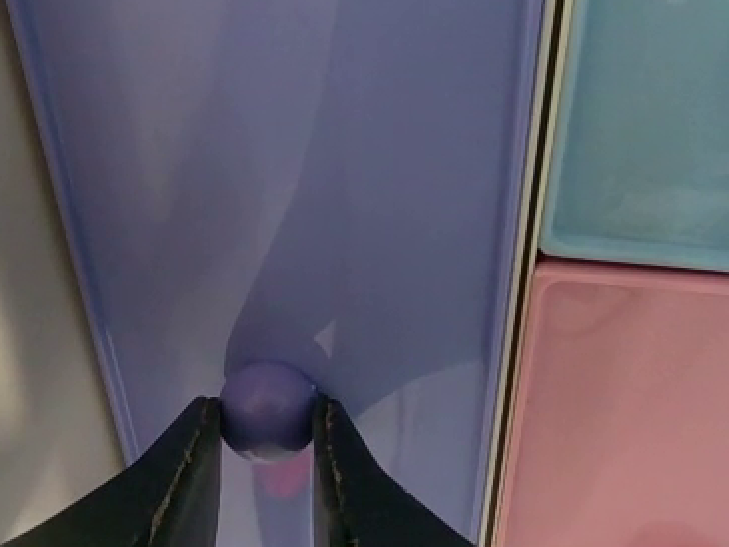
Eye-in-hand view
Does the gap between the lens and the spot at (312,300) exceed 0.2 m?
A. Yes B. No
B. No
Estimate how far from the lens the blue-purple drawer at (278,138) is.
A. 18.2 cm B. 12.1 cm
B. 12.1 cm
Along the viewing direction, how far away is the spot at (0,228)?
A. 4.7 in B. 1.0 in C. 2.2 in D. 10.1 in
A. 4.7 in
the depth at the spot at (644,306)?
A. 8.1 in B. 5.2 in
B. 5.2 in
